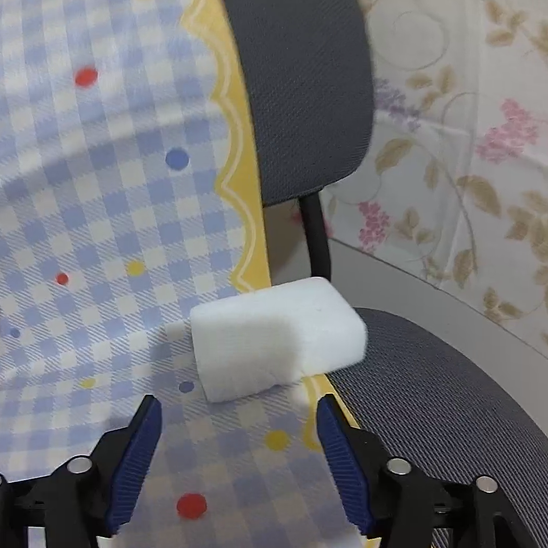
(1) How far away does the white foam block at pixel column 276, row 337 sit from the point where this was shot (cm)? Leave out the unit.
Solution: 19.4
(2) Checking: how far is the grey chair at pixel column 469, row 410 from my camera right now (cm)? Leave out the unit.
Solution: 14.9
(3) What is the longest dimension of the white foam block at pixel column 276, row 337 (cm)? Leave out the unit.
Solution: 10.4
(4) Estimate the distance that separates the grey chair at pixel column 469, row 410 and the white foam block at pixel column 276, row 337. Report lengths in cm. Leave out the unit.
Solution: 13.0
